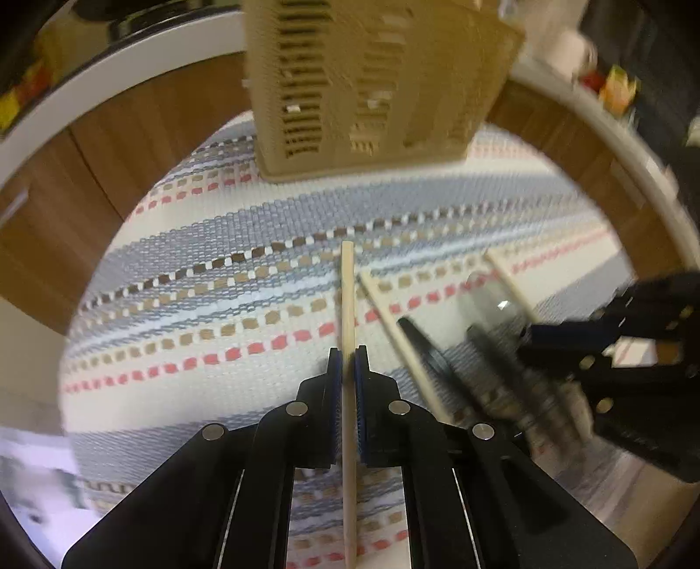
Checking the spot at (322, 460) against the beige slatted plastic basket at (372, 88), the one with less depth is the spot at (322, 460).
Checking the slim wooden chopstick at (347, 298) against the spot at (320, 222), the one with less depth is the slim wooden chopstick at (347, 298).
Checking the spot at (375, 215) against the spot at (373, 65), the one with less depth is the spot at (373, 65).
Checking the spot at (451, 284) against the spot at (324, 500), the one with less depth is the spot at (324, 500).
The z-distance from the camera to the spot at (191, 384) is 0.119 m.
Measured in 3D, the distance from the beige slatted plastic basket at (372, 88) to the slim wooden chopstick at (347, 298) is 0.126 m.
The spot at (373, 65) and the spot at (375, 215) are 0.099 m apart.
